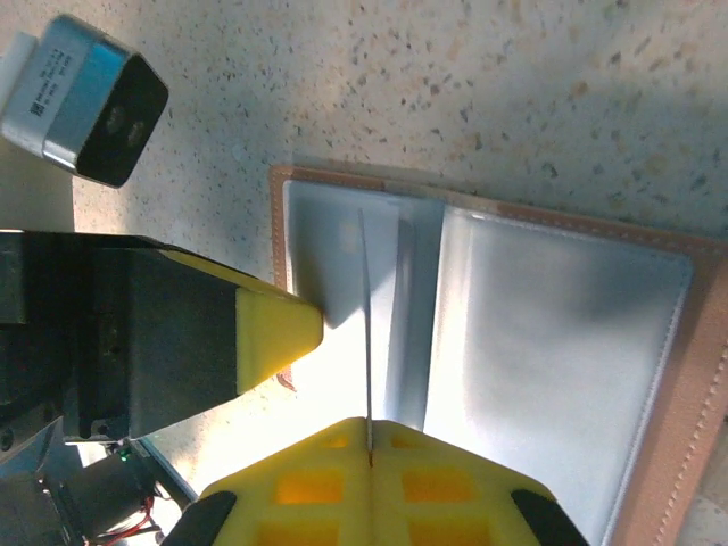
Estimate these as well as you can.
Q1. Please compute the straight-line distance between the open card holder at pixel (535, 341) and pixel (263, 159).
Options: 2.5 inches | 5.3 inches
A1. 5.3 inches

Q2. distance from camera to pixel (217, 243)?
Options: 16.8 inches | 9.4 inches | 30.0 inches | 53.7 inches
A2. 9.4 inches

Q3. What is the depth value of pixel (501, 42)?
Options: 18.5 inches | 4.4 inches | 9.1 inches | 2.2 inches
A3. 4.4 inches

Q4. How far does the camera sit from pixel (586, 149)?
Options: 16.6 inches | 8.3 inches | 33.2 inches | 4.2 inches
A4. 4.2 inches

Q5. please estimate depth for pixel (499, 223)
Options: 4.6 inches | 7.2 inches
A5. 4.6 inches

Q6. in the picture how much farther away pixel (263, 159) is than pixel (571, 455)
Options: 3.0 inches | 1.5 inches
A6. 3.0 inches

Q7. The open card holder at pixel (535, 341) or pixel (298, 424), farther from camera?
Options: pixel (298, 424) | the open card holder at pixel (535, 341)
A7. pixel (298, 424)

